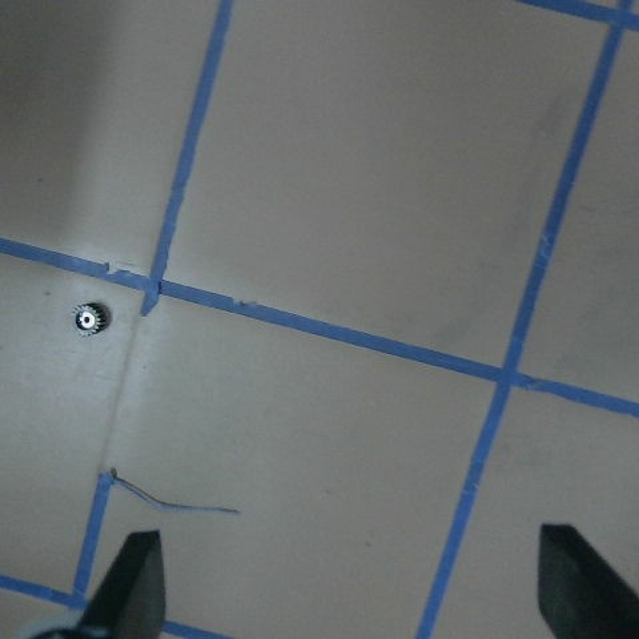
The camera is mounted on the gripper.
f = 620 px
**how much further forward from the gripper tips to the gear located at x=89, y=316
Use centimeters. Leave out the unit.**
26.7

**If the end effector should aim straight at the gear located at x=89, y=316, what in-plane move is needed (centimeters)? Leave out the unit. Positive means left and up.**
+15.7, +3.1

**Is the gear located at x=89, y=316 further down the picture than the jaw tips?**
no

